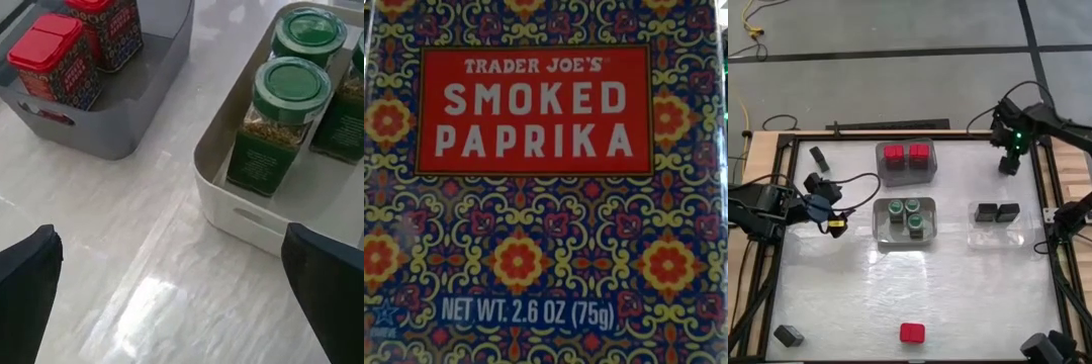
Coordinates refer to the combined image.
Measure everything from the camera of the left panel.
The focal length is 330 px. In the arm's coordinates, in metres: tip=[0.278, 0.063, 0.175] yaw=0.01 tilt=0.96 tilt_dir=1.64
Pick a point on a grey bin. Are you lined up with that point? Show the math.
Grey bin: at (118, 131)
Where the gripper would land if lowered straight down: (175, 334)
Error right in the picture: about -0.039 m
Error up in the picture: about 0.149 m
Picture right, in the arm's axes = (cos(yaw), sin(yaw)) = (cos(0.01), sin(0.01)) = (1.000, 0.010)
Picture up, in the arm's axes = (-sin(yaw), cos(yaw)) = (-0.010, 1.000)
Move = error right * picture right + error up * picture up = -0.039 * (1.000, 0.010) + 0.149 * (-0.010, 1.000) = (-0.040, 0.149) m
New position = tip + move = (0.278, 0.063) + (-0.040, 0.149) = (0.238, 0.212) m
Length of the move = sqrt((-0.040)^2 + 0.149^2) = 0.154 m
Lined up (within 0.02 m)? 0.154 >= 0.02, so no
